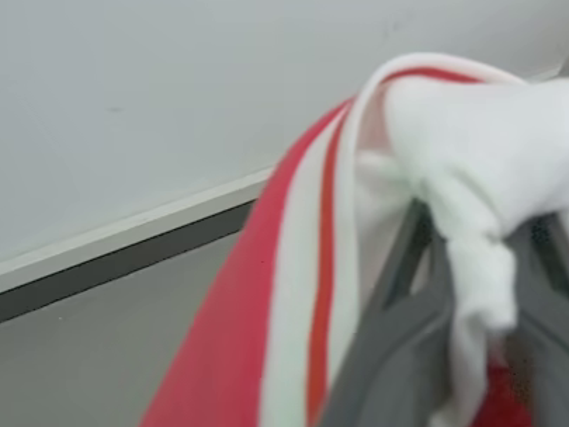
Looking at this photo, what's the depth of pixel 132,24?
60.9 centimeters
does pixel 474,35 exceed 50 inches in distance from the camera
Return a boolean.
false
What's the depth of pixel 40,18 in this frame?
57.9 centimeters
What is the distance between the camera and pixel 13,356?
73.6 centimeters
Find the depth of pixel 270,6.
64.7 centimeters
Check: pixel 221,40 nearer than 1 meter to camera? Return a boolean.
true
